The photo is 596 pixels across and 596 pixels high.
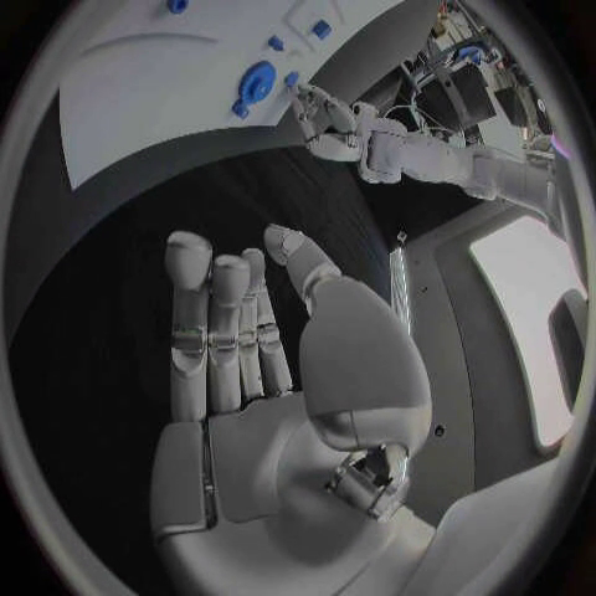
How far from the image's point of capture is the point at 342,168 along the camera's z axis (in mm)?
1927

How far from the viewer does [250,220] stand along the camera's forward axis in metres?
0.777

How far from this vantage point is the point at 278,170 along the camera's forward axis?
1.028 metres

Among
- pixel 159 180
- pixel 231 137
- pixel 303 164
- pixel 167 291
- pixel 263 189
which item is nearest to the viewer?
pixel 159 180

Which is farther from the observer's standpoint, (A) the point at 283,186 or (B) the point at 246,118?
(A) the point at 283,186

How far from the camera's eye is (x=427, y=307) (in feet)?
5.533

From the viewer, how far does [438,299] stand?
1.600 metres

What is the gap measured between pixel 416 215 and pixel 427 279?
3.084ft

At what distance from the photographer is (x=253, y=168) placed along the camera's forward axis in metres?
0.878

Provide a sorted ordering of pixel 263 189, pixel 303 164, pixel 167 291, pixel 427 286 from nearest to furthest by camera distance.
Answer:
pixel 167 291
pixel 263 189
pixel 303 164
pixel 427 286

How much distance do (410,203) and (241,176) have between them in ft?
8.481

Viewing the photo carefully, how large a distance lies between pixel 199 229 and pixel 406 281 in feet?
8.537

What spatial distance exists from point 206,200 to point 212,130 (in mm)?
519

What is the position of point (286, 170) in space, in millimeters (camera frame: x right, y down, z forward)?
(-53, -744, 1088)

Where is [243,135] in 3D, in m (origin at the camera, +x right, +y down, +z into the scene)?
(-0.102, -0.267, 0.274)

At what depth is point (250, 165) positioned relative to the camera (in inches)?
33.92

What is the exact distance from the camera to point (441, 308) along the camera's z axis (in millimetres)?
1518

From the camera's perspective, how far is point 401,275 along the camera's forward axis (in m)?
2.272

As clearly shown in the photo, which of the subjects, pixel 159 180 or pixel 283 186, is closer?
pixel 159 180

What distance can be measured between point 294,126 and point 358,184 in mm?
2305

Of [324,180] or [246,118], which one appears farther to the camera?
[324,180]

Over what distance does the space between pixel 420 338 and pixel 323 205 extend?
62.62 inches

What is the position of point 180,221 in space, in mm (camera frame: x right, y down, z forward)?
(-429, -232, 524)
